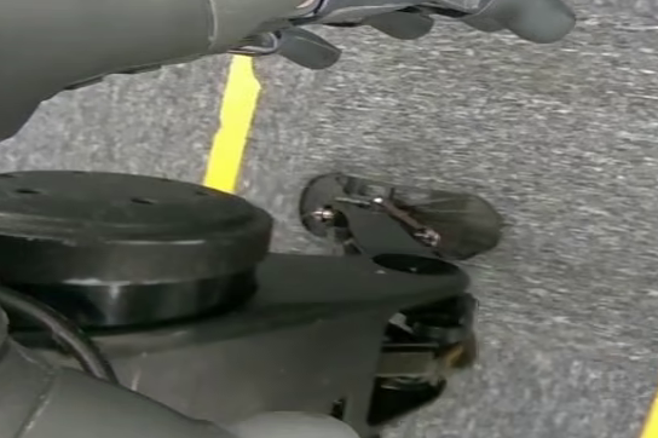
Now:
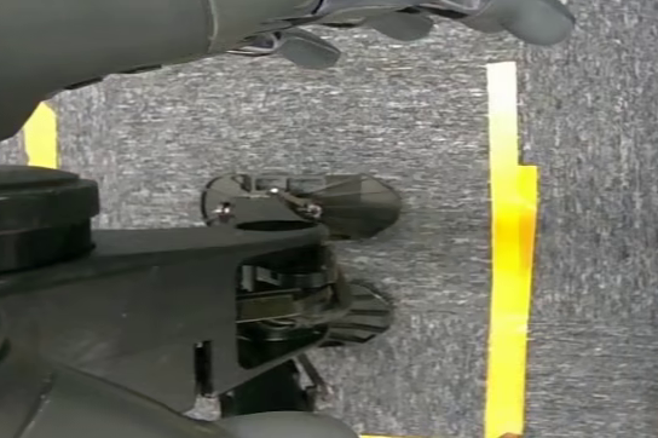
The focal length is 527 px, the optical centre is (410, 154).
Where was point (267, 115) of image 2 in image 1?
[477, 115]
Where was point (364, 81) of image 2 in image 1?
[600, 104]
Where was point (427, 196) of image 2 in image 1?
[632, 239]
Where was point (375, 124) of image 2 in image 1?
[598, 152]
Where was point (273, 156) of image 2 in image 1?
[473, 161]
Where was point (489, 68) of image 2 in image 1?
out of view
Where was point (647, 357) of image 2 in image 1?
out of view
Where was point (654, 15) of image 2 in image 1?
out of view
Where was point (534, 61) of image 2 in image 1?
out of view
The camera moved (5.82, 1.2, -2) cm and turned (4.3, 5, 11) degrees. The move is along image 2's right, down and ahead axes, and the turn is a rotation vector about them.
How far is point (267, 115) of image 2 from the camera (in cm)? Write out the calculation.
In image 1: (477, 115)
Lens distortion: small
With the camera's turn undone = (477, 115) rotated by (-4.3, -5, -11) degrees = (426, 147)
Parallax in x = 426 - 267 = 159 px
Pixels from centre = 426 - 410 = 16 px
Depth = (focal length * move right - pixels from centre * move ahead) / parallax = (527 * 5.82 - 16 * (-2)) / 159 = (3067.14 - (-32)) / 159 = 3099.14 / 159 = 19.5 cm
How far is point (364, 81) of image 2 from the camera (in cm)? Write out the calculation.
In image 1: (600, 104)
Lens distortion: small
With the camera's turn undone = (600, 104) rotated by (-4.3, -5, -11) degrees = (540, 114)
Parallax in x = 540 - 364 = 176 px
Pixels from centre = 540 - 410 = 130 px
Depth = (focal length * move right - pixels from centre * move ahead) / parallax = (527 * 5.82 - 130 * (-2)) / 176 = (3067.14 - (-260)) / 176 = 3327.14 / 176 = 18.9 cm
